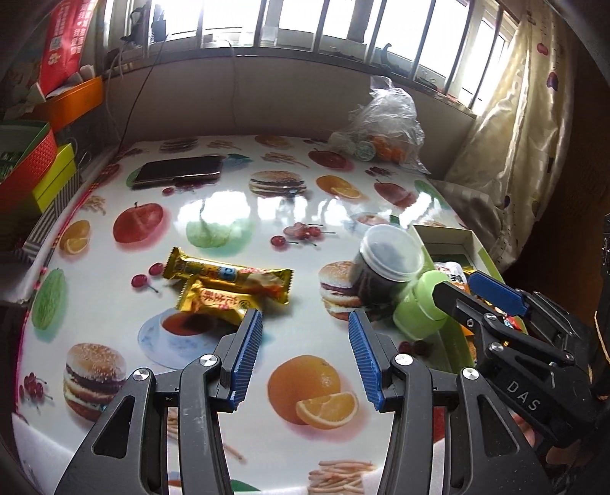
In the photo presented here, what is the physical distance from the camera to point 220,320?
20.9 centimetres

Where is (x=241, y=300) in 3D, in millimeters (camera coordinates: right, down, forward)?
(-57, 41, 210)

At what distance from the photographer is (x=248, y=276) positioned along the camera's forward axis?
0.220 m

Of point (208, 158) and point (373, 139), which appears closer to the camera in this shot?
point (208, 158)

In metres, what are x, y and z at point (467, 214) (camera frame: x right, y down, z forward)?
(0.500, -0.128, 0.580)

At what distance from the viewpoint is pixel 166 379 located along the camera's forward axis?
0.069 metres

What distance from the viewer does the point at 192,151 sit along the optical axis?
412mm

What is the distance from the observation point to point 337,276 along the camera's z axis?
0.267m

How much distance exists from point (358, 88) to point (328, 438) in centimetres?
67.2

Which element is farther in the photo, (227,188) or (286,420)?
(227,188)

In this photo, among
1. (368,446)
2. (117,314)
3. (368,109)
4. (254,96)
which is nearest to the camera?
(368,446)

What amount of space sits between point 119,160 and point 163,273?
37.2 cm

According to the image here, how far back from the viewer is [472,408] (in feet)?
0.150

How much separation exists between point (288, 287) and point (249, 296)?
4.0 cm

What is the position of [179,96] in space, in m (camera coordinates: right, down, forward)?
(-0.291, -0.375, 0.399)

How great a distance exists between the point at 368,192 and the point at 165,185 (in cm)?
35.3

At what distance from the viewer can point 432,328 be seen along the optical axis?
0.200 m

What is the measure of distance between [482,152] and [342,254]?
70.3cm

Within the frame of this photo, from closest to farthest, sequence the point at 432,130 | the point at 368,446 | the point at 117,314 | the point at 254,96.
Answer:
the point at 368,446 → the point at 117,314 → the point at 254,96 → the point at 432,130

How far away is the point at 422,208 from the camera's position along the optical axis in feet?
1.325

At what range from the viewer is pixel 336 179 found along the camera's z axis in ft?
1.340

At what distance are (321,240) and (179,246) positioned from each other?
0.178 metres

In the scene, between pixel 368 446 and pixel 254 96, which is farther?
pixel 254 96
